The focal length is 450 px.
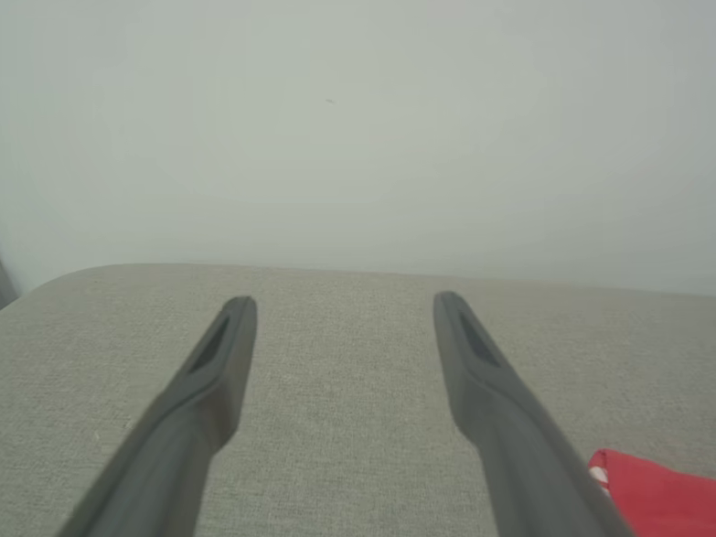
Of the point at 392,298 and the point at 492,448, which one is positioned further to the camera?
the point at 392,298

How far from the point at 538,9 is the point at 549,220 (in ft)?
0.891

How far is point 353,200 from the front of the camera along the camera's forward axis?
0.655 meters

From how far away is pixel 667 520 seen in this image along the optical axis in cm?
22.3

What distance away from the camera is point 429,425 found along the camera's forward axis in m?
0.288

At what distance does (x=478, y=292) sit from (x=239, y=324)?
401mm

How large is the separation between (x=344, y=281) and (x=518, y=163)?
310mm

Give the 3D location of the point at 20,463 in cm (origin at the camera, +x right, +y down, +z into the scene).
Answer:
(-20.0, 11.6, 26.1)

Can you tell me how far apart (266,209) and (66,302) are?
30.3 centimetres

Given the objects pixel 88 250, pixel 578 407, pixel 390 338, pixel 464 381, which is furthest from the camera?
pixel 88 250

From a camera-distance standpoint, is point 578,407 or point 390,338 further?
point 390,338

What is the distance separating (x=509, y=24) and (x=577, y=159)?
197mm

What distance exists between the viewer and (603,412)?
0.983ft

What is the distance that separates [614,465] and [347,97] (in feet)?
1.664

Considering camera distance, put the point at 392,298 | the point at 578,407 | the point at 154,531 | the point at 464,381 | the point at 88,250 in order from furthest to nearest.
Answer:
1. the point at 88,250
2. the point at 392,298
3. the point at 578,407
4. the point at 464,381
5. the point at 154,531

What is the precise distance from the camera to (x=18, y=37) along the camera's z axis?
1.950 feet

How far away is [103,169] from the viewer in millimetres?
669

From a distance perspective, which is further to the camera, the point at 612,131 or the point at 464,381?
the point at 612,131

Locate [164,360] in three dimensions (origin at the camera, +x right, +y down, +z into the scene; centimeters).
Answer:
(-14.8, 7.1, 34.3)

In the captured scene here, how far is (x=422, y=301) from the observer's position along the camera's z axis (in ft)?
1.429

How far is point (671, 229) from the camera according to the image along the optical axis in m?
0.633

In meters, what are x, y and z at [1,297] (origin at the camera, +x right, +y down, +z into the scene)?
(-0.612, 0.050, 0.763)

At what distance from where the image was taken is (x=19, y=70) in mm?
614
